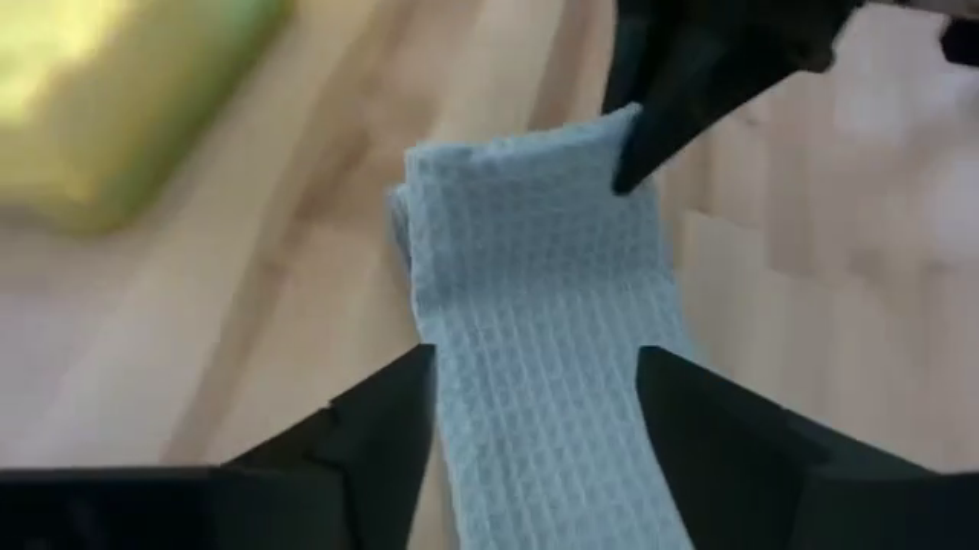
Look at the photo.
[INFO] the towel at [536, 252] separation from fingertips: 8.5 cm
